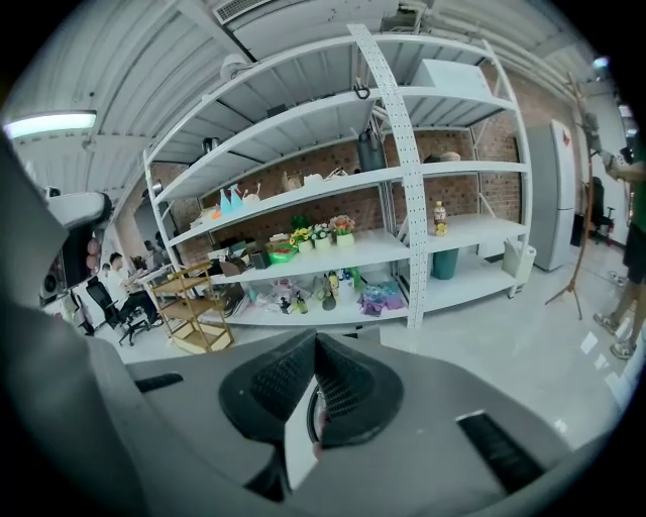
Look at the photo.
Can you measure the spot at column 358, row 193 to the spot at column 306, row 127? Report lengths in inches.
Approximately 27.9 inches.
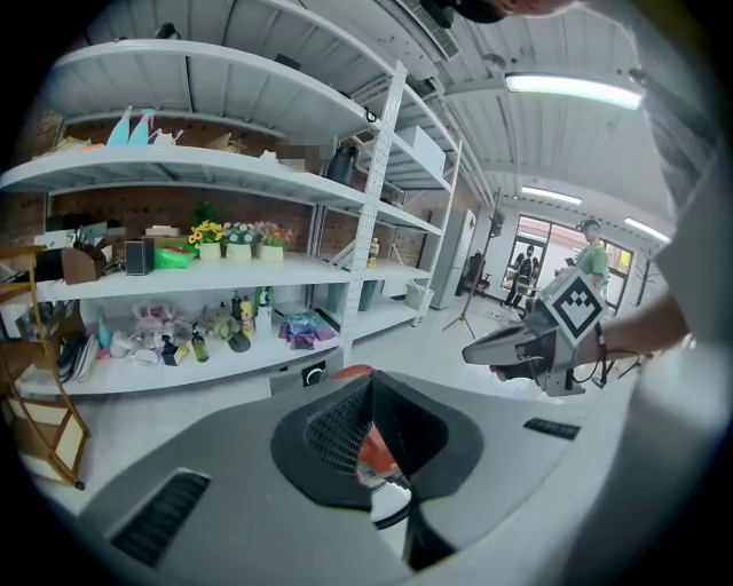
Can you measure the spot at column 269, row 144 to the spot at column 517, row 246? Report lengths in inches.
Approximately 230.6 inches.
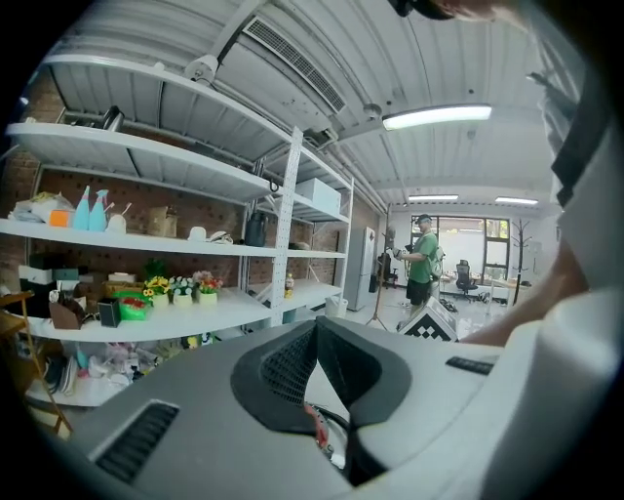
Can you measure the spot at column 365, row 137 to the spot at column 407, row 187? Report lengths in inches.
Approximately 77.4 inches.
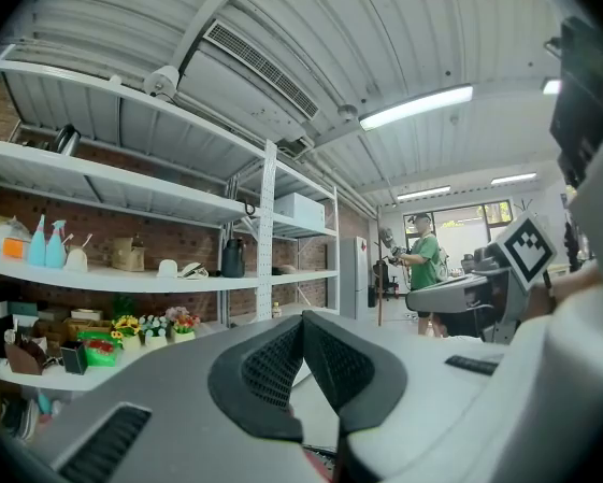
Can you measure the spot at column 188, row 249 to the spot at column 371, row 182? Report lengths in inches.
Approximately 147.5 inches.
